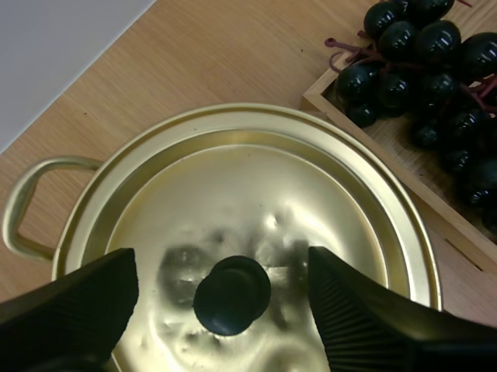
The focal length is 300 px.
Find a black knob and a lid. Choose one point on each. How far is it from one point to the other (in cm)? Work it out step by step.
Black knob: at (234, 294), depth ≈ 10.7 cm
Lid: at (261, 182), depth ≈ 14.3 cm
Offset across the image ≈ 4.1 cm
Depth offset = 14.3 - 10.7 = 3.6 cm
Total distance = √(offset across the image² + depth offset²) = √(4.1² + 3.6²) = 5.5 cm
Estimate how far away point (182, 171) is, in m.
0.148
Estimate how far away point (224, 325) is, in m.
0.105
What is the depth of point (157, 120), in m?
0.229
